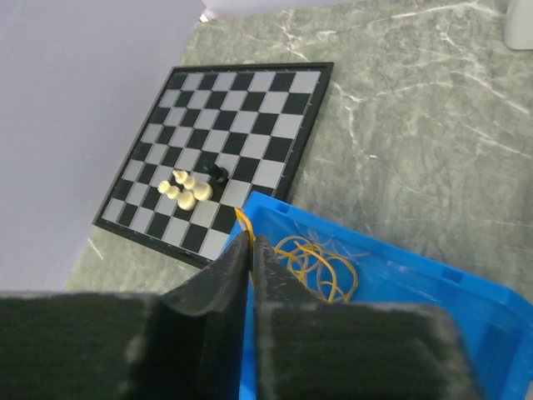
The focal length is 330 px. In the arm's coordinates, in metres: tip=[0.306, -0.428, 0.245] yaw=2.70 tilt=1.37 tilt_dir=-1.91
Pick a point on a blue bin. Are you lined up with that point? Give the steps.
Blue bin: at (491, 346)
Spot straight below the gripper: (354, 311)
Gap right in the image ≈ 0.110 m
Gap up in the image ≈ -0.034 m
Image right, in the arm's axes = (cos(yaw), sin(yaw)) = (cos(2.70), sin(2.70)) = (-0.904, 0.427)
Image up, in the arm's axes = (-sin(yaw), cos(yaw)) = (-0.427, -0.904)
Move = gap right × image right + gap up × image up = 0.110 × (-0.904, 0.427) + (-0.034) × (-0.427, -0.904) = (-0.085, 0.078) m
Goal = tip + move = (0.306, -0.428) + (-0.085, 0.078) = (0.221, -0.350) m
Distance to move = √((-0.085)² + 0.078²) = 0.115 m
Lined up (within 0.02 m)? 0.115 ≥ 0.02, so no
